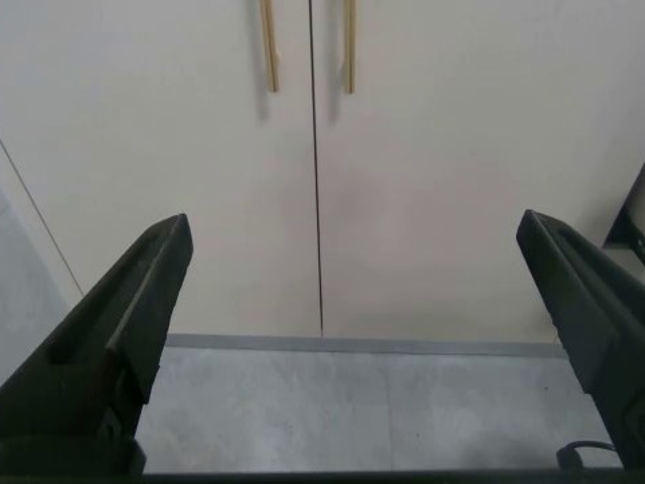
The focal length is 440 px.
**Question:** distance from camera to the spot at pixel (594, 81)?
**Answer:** 40.7 centimeters

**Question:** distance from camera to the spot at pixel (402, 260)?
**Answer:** 56.8 centimeters

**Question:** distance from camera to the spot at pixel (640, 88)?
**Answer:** 40.9 centimeters

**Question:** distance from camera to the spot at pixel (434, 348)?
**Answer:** 77.0 centimeters

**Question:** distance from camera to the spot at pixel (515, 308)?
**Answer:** 61.7 centimeters

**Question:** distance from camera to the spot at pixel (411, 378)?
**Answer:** 74.4 centimeters

